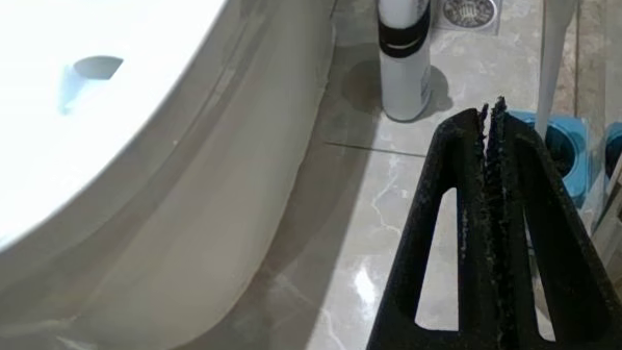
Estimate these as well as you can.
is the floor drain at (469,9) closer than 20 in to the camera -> no
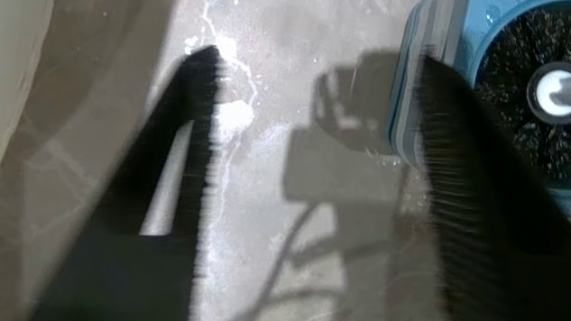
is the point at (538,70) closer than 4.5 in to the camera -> no
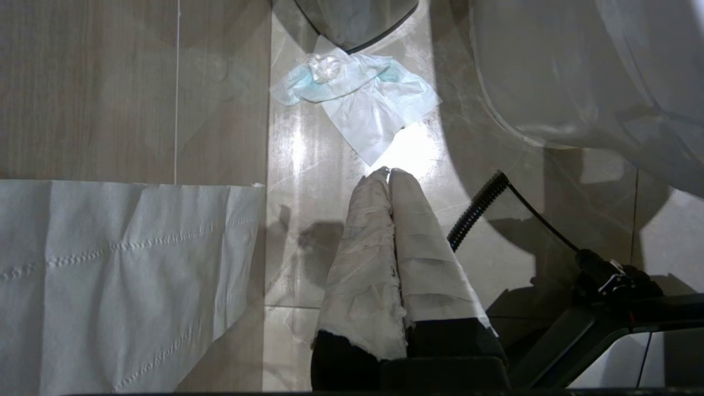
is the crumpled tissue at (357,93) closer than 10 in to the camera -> no
